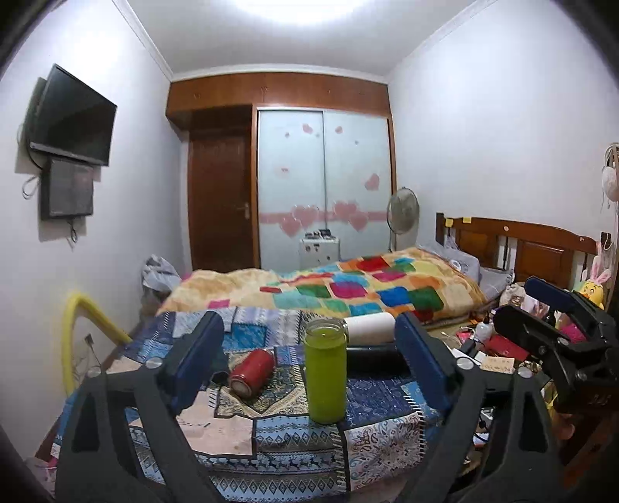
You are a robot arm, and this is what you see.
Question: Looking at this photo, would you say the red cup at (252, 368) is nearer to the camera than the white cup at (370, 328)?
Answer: yes

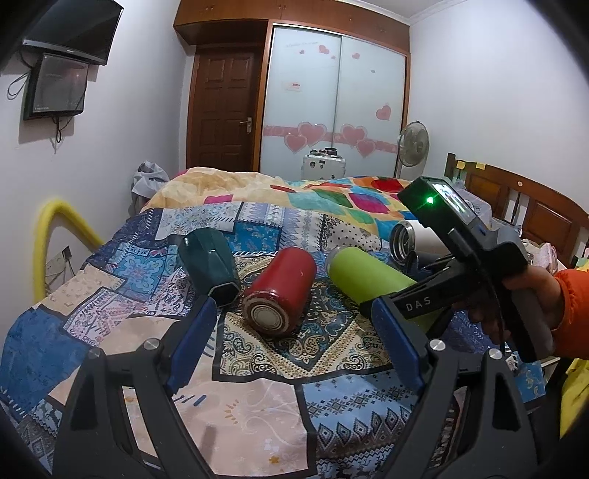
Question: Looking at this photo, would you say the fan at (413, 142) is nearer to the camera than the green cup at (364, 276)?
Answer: no

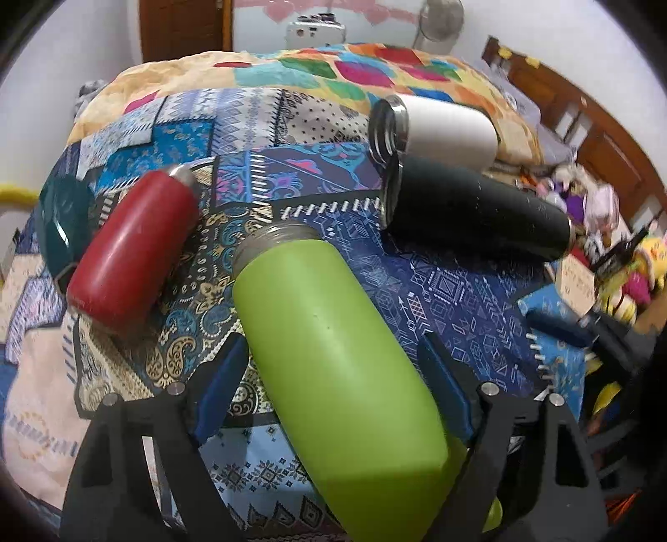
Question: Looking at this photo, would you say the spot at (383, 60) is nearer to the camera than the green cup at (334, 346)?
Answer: no

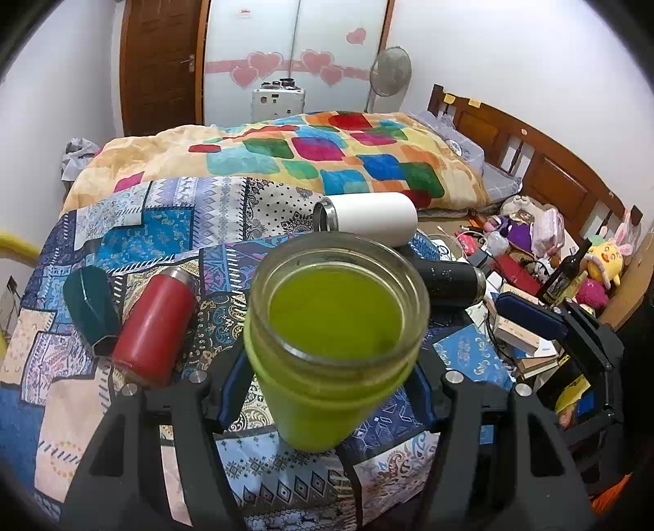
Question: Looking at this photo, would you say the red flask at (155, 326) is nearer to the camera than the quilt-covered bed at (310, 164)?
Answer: yes

